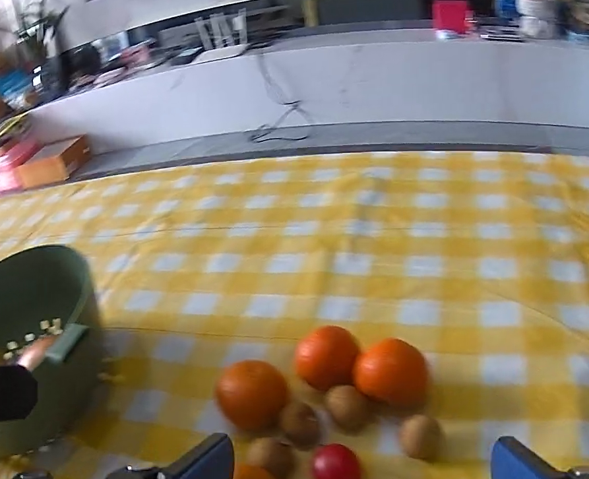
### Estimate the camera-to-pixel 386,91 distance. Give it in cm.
167.4 centimetres.

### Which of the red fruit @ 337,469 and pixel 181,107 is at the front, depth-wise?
The red fruit @ 337,469.

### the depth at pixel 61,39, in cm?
208.1 centimetres.

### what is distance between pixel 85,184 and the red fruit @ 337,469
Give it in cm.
63.0 centimetres.

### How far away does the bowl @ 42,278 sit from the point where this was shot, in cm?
41.5 centimetres.

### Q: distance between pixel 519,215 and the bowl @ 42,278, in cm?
45.2 centimetres.

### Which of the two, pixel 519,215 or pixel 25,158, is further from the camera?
Pixel 25,158.

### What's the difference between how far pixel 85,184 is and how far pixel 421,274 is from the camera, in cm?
32.6 centimetres.

